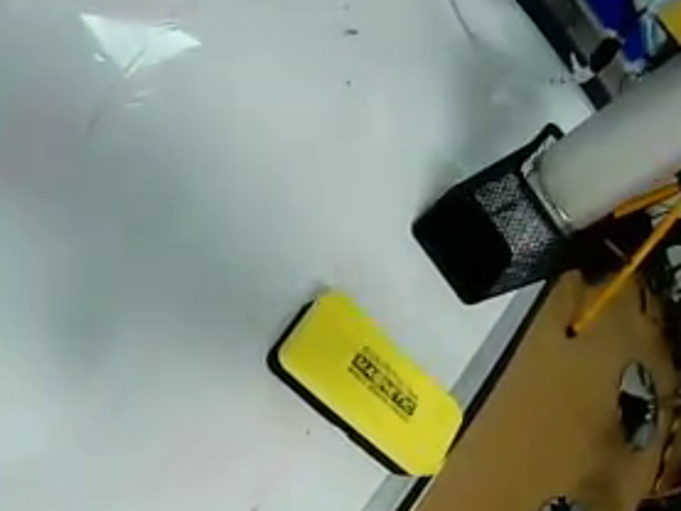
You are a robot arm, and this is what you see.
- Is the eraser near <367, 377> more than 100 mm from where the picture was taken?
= Yes
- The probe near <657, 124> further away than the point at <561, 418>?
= No
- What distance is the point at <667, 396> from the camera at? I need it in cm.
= 201.8
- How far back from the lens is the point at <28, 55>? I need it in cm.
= 24.4
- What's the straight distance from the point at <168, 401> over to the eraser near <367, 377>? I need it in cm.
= 10.2
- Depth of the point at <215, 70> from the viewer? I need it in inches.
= 12.1
